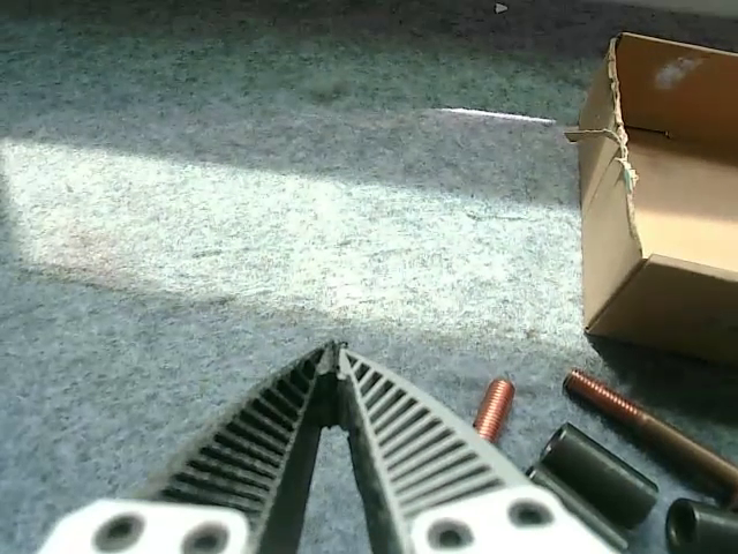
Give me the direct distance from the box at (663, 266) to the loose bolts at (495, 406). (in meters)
0.076
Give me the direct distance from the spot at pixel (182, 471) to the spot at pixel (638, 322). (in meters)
0.182
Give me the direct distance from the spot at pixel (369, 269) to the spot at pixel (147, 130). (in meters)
0.145
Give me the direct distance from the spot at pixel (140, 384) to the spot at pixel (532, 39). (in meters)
0.325
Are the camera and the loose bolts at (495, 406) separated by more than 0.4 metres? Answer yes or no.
no
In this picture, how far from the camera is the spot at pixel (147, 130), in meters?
0.276
